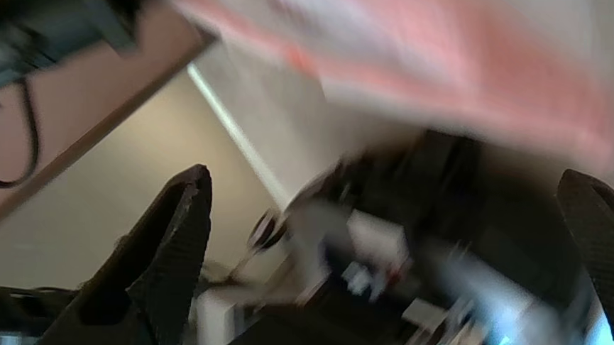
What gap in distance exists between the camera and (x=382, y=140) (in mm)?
800

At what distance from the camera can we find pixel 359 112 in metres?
0.80

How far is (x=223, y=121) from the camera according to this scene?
1170mm

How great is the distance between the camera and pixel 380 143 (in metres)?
0.81

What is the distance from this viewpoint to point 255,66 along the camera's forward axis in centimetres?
95.2

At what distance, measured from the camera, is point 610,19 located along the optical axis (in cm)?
48.6
